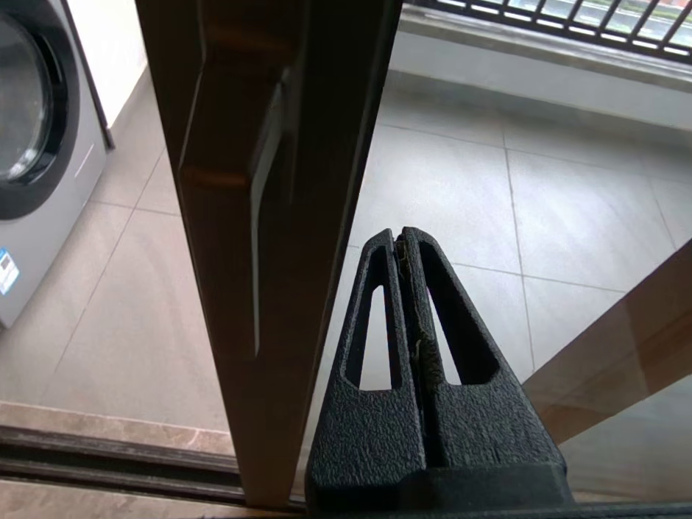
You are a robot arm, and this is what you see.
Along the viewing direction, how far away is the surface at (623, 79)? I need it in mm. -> 1733 millimetres
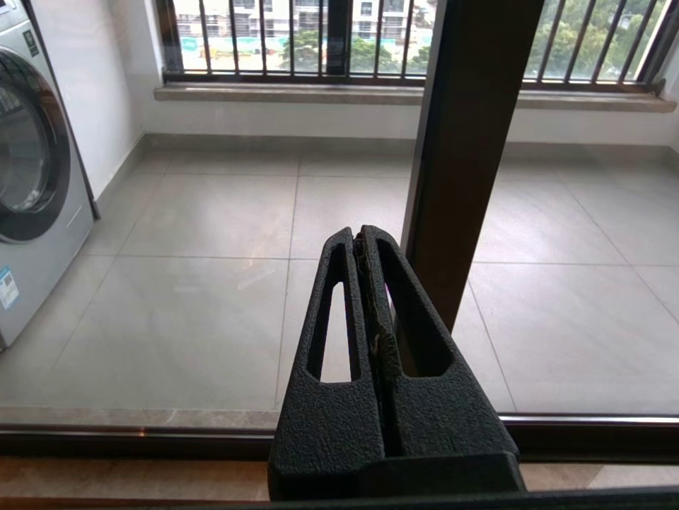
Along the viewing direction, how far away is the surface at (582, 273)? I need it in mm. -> 1574 millimetres
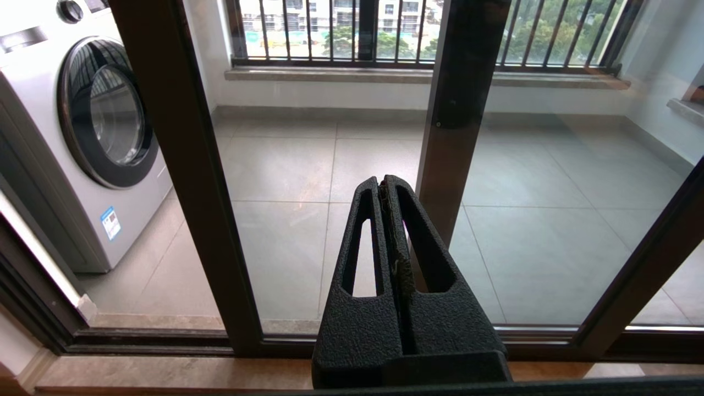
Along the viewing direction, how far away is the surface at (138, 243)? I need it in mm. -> 1359 millimetres
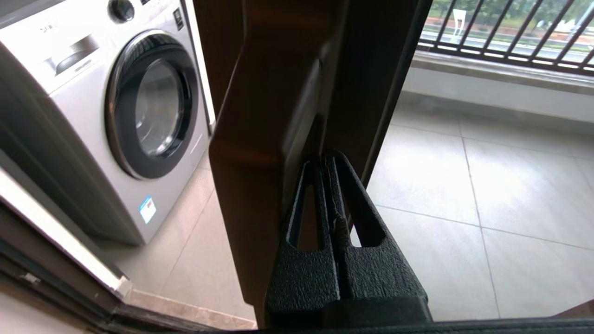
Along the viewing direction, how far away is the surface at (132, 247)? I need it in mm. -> 1164 millimetres
